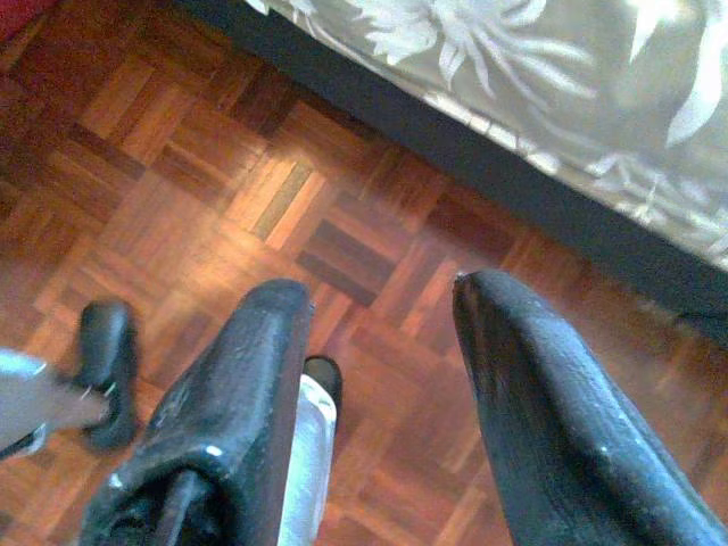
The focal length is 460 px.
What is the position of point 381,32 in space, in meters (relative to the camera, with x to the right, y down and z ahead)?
(0.021, -0.219, 0.421)

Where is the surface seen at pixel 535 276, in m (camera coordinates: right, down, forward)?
(0.260, 0.013, 0.667)

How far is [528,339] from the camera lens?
6.8cm

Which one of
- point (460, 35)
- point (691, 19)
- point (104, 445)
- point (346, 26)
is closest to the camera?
point (691, 19)

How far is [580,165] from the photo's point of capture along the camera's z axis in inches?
17.02

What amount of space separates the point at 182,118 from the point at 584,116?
1.782 feet

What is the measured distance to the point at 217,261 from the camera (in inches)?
26.16

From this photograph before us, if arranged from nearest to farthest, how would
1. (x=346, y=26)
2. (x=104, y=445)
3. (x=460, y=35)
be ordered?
1. (x=460, y=35)
2. (x=346, y=26)
3. (x=104, y=445)

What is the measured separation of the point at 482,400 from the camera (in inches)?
3.48

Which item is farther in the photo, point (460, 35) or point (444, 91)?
point (444, 91)

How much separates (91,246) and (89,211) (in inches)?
2.04

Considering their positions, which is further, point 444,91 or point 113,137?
point 113,137

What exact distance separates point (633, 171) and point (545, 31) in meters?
0.17

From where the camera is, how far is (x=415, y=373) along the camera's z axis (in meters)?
0.66

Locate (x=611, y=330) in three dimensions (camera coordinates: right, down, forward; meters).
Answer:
(0.371, 0.091, 0.661)

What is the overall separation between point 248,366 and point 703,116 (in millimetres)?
376

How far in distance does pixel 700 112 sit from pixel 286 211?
496 mm

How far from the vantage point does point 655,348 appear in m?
0.66

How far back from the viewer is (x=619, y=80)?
320 millimetres

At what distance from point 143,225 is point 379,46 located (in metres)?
0.43

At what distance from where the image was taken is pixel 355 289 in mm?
667

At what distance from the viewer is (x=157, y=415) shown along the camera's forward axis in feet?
0.20

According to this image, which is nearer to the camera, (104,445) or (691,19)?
(691,19)
